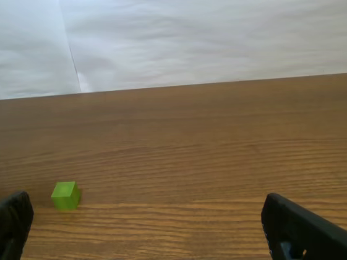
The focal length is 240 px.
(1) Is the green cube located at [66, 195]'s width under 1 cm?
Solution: nope
